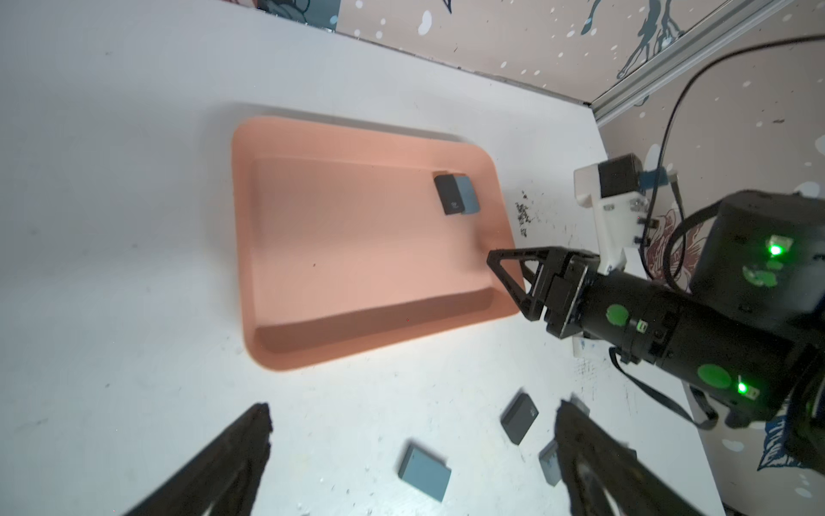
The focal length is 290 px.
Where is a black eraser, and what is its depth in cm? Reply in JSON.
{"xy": [522, 413], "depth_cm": 31.5}
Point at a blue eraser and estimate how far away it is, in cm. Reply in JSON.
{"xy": [422, 471], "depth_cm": 25.1}
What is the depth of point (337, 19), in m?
0.357
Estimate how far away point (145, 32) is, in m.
0.248
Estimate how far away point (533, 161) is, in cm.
45.4
